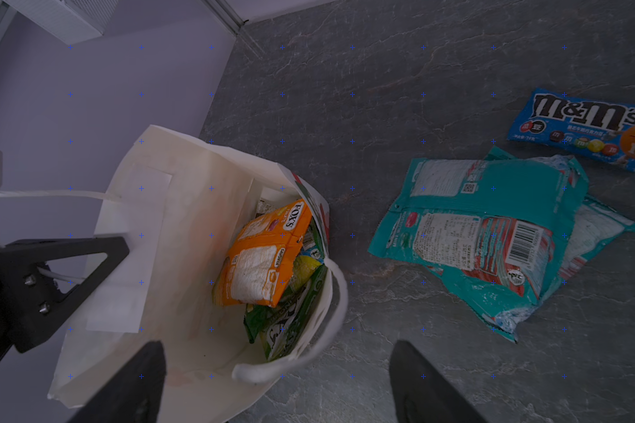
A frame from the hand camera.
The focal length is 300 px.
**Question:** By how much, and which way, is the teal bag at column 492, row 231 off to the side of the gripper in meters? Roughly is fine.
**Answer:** 0.19 m right.

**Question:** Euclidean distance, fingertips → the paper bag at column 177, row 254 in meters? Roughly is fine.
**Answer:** It measures 0.22 m.

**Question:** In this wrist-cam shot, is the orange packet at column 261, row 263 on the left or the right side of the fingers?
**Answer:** Going by the photo, left.

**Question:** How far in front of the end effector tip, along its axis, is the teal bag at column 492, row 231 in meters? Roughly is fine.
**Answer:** About 0.15 m.

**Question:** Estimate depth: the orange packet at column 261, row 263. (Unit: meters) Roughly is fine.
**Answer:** Its depth is about 0.29 m.

